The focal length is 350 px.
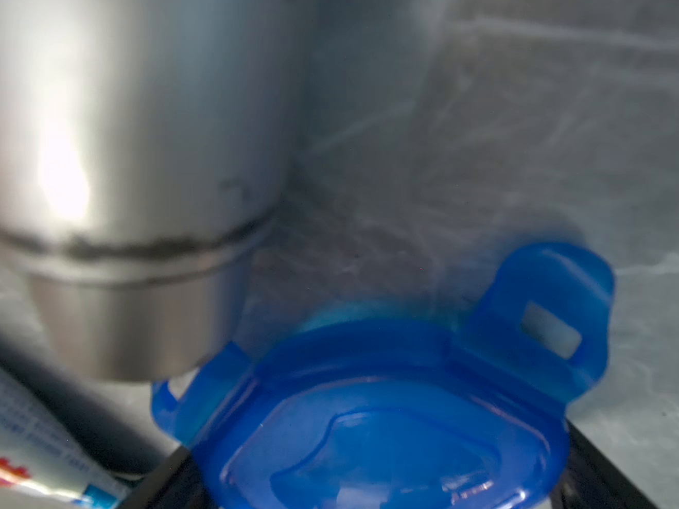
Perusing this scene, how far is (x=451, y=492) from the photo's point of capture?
77 millimetres

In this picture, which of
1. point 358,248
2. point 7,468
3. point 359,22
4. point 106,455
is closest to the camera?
point 359,22

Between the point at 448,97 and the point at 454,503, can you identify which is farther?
the point at 454,503

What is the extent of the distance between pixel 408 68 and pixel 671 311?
7.7cm

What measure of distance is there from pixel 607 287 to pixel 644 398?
0.047m

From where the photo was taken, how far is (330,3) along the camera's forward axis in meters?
0.045

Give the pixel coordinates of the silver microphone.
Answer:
[103, 151]

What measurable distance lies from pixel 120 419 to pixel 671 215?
0.137 m

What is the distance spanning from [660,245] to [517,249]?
2.8 cm

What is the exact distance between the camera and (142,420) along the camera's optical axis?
0.338 feet

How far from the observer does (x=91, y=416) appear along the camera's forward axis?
4.08 inches

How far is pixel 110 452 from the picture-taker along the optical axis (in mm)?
113

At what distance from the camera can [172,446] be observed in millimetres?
109

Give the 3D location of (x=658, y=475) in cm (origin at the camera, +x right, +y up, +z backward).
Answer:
(10.7, -6.9, -10.6)

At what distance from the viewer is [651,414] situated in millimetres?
88

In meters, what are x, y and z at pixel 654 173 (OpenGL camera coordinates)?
(0.055, 0.013, -0.053)

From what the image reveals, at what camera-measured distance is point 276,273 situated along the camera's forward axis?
0.233 ft
